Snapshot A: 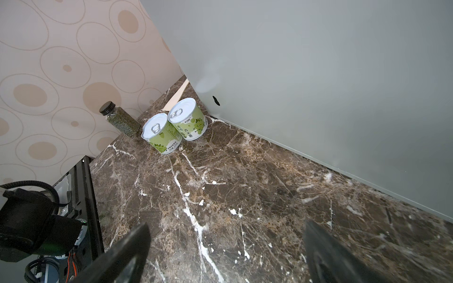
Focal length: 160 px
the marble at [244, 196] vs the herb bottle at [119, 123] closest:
marble
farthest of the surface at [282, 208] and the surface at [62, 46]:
surface at [62, 46]
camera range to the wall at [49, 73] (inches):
17.4
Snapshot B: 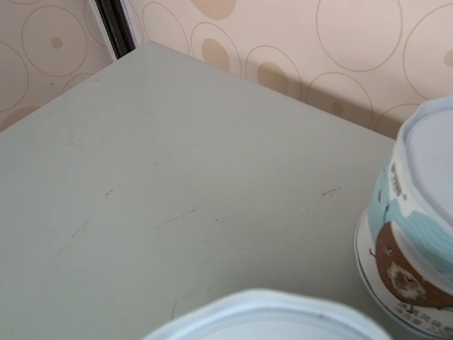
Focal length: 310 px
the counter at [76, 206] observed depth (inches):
6.8
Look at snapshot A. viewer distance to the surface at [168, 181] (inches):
13.4
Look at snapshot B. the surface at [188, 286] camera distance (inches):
5.5
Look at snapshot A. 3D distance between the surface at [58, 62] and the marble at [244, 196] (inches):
24.0
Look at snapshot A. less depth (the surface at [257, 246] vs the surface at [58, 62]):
surface at [257, 246]
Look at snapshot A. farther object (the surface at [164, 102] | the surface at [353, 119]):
surface at [164, 102]
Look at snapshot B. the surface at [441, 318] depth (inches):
4.0
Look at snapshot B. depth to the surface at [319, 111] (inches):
8.2
